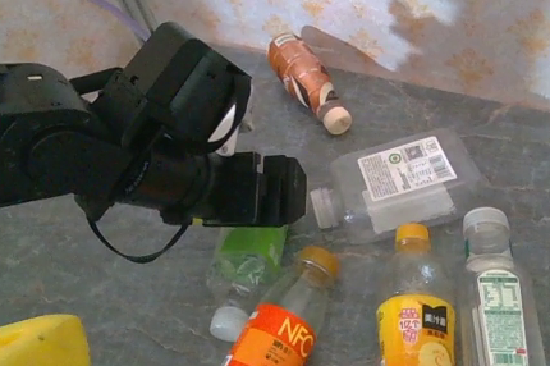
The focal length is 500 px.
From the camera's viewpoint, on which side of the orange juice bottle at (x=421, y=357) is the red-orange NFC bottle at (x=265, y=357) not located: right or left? right
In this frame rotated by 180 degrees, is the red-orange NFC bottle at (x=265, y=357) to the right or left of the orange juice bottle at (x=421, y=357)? right
